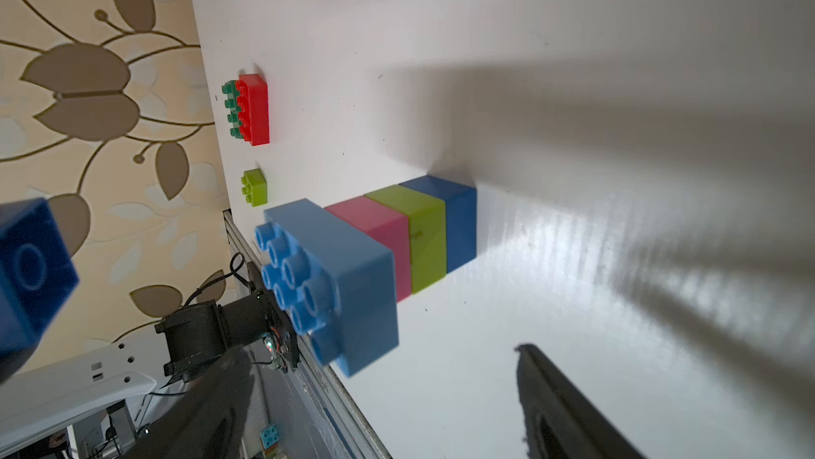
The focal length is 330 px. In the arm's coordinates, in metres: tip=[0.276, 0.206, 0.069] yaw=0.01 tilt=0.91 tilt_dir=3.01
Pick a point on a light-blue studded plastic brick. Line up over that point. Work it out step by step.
Light-blue studded plastic brick: pixel (329, 277)
Where the gripper would land: (382, 366)
Offset right in the picture: about -0.011 m
Offset up in the picture: about 0.027 m
Picture right, in the arm's axes = (cos(yaw), sin(yaw)) = (cos(0.01), sin(0.01)) = (1.000, 0.010)
Picture up, in the arm's axes = (-sin(yaw), cos(yaw)) = (-0.010, 1.000)
Move = offset right * picture right + offset up * picture up = -0.011 * (1.000, 0.010) + 0.027 * (-0.010, 1.000) = (-0.011, 0.027) m
Goal = tip + move = (0.276, 0.206) + (-0.011, 0.027) = (0.265, 0.233) m
Length of the move = sqrt((-0.011)^2 + 0.027^2) = 0.029 m
Lined up before moving (within 0.02 m)? 0.029 >= 0.02, so no
